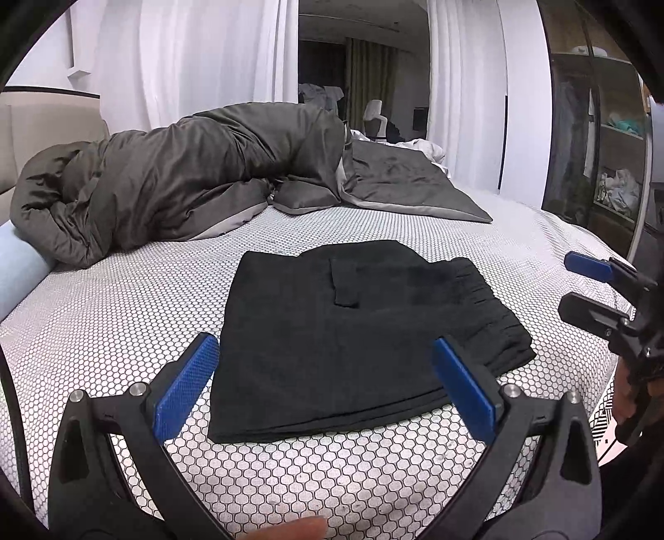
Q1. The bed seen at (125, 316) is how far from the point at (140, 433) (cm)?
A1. 36.4cm

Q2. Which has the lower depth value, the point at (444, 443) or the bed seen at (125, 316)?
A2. The point at (444, 443)

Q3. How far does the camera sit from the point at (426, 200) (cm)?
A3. 75.5cm

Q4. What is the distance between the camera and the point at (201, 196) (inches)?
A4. 24.5in

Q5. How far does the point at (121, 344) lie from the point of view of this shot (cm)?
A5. 24.5cm

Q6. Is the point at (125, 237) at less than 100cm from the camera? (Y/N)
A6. Y

